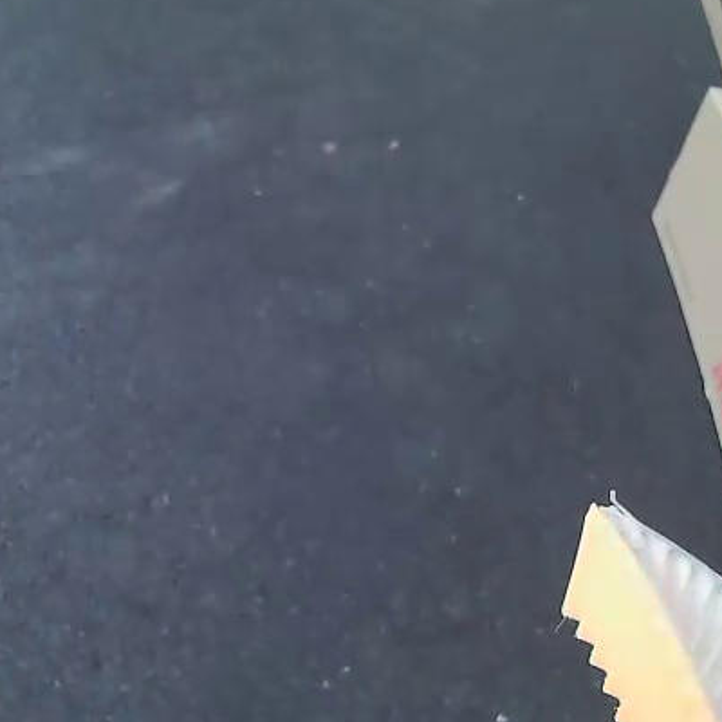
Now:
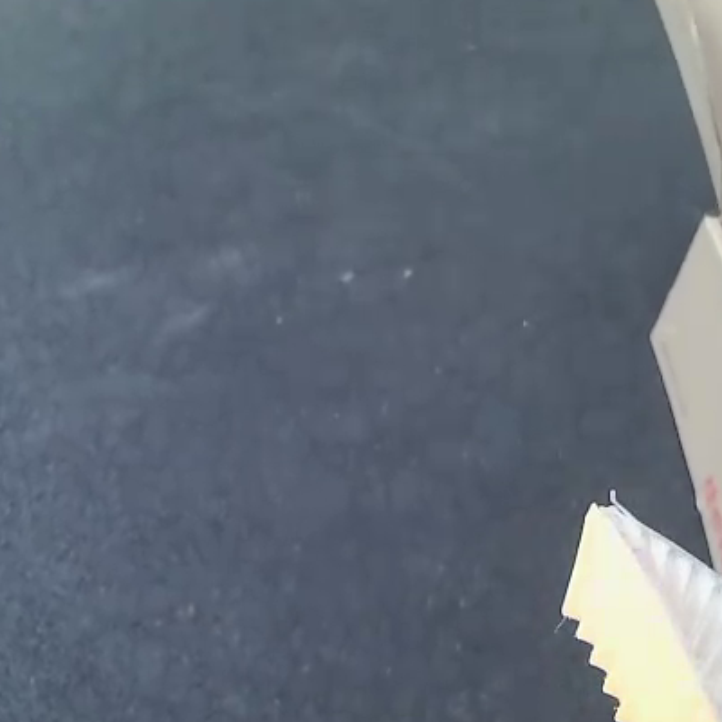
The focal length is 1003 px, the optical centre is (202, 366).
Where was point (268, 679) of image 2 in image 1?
[249, 576]
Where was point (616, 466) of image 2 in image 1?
[617, 349]
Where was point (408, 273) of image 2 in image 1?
[394, 145]
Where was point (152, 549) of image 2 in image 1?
[123, 436]
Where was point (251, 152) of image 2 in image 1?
[225, 25]
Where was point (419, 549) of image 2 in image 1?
[410, 434]
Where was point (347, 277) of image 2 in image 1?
[328, 149]
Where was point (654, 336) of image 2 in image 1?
[656, 217]
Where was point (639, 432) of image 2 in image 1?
[642, 314]
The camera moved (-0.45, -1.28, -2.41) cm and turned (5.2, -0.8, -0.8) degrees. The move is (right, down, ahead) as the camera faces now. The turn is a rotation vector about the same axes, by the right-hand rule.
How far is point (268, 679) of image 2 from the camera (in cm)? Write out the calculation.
Same point in image 1: (249, 576)
Lens distortion: too large to triangulate
Depth by eye ≈ 34.4 cm
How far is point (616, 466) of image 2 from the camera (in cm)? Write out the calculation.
Same point in image 1: (617, 349)
Lens distortion: too large to triangulate
Depth by eye ≈ 36.8 cm
